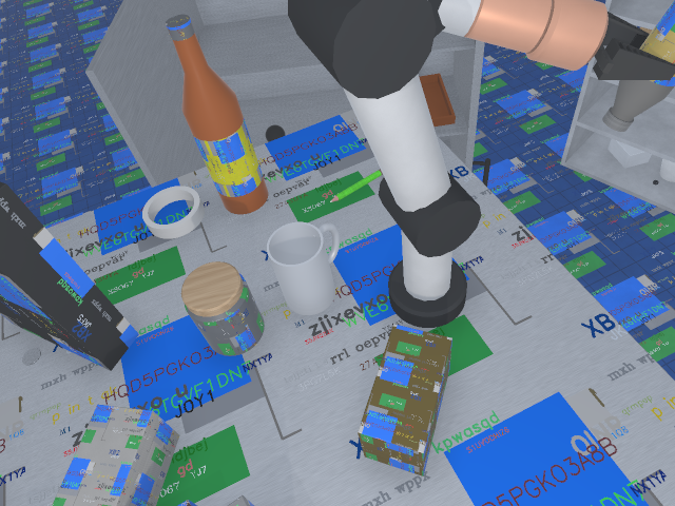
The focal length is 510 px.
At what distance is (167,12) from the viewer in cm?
117.7

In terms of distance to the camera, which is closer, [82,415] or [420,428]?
[420,428]

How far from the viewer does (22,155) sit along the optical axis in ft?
6.72

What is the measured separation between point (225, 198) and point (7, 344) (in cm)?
36.8

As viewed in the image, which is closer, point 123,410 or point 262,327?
point 123,410

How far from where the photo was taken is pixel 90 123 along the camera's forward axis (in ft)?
6.98

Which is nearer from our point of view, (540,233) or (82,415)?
(82,415)

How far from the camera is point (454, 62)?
5.010ft

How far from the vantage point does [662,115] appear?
145.9 centimetres

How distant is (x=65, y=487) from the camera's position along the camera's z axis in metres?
0.50

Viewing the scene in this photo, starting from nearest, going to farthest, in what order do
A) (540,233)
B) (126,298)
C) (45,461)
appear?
(45,461) → (126,298) → (540,233)

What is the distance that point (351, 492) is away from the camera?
0.54 meters

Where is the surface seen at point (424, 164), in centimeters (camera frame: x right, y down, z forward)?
(7.7, -7.8, 44.9)

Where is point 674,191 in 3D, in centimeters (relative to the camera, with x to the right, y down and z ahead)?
(98.4, -18.0, 148.9)

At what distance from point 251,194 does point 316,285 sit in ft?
0.75

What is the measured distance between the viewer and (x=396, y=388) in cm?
52.1

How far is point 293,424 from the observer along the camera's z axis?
59.5 cm

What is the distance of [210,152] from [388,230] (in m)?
0.28

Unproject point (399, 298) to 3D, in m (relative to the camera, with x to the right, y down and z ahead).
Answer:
(0.077, 0.058, 0.640)

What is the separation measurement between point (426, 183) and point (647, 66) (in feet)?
0.83

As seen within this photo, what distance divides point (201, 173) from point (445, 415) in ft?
1.90

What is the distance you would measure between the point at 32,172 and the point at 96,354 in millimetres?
1657

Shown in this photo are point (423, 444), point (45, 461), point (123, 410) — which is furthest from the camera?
point (45, 461)
